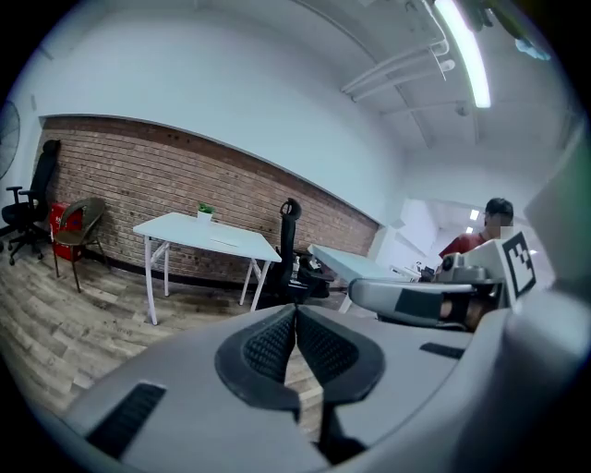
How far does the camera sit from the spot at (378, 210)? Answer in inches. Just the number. 85.6
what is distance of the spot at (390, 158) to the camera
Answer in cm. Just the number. 201.3
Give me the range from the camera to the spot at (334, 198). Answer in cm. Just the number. 183.8
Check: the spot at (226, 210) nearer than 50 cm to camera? No.
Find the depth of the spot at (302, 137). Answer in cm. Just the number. 127.9
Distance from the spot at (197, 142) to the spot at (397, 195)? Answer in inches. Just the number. 123.9
